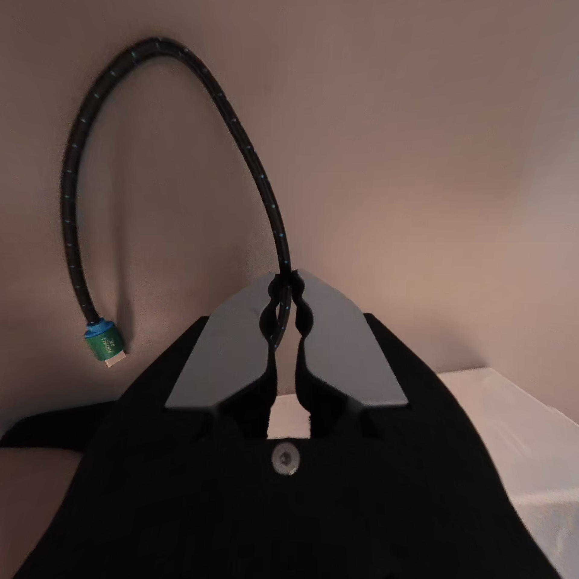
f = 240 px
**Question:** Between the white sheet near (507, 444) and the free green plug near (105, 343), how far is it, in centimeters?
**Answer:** around 27.8 cm

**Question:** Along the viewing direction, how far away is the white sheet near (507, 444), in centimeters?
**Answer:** around 14.8 cm

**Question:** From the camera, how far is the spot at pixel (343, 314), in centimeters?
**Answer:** around 9.6 cm

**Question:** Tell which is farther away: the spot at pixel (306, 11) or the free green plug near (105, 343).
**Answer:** the free green plug near (105, 343)

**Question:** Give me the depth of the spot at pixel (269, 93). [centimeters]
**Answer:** around 14.0 cm

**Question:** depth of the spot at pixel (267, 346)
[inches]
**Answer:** around 3.2 in

